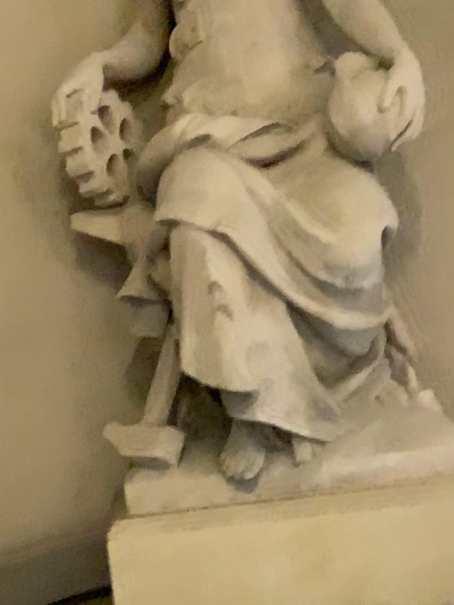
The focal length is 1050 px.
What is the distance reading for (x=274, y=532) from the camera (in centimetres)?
406

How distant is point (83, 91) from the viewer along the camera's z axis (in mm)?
4446

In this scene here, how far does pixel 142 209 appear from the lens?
14.8 feet

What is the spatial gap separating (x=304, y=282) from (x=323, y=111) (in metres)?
0.74

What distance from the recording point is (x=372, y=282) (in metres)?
4.06

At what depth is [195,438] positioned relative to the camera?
14.2 feet

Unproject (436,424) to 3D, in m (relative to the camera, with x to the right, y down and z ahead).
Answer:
(0.86, 0.50, 4.30)

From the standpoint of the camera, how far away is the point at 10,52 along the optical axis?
4951 millimetres

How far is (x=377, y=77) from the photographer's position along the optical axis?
4003mm

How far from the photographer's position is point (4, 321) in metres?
4.80

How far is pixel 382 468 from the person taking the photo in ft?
13.7

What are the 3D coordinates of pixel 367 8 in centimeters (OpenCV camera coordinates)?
(55, -115, 423)

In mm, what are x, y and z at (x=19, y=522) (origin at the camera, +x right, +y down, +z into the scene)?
(-961, 1019, 4770)
